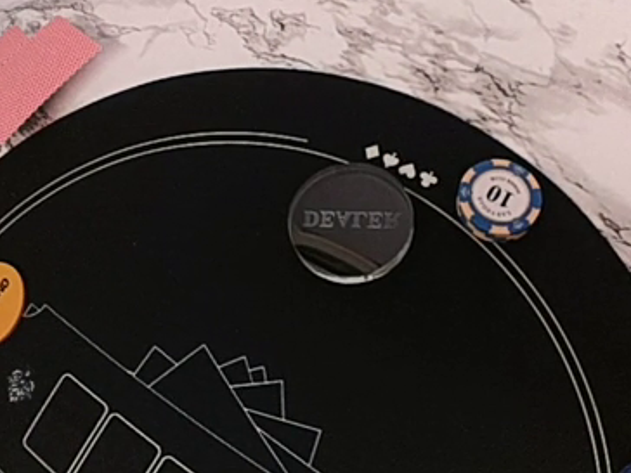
distance from the surface at <122, 278> to the surface at <368, 47> is roughly 18.9 centimeters
The surface at <122, 278> appears at a camera distance of 30.0 centimeters.
As for the surface at <560, 208> and the surface at <292, 11>, the farther away is the surface at <292, 11>.
Measured from the camera, the surface at <380, 357> is 26.3 centimeters away.
The straight-line distance between the surface at <113, 63> and the surface at <226, 92> is 9.2 centimeters.
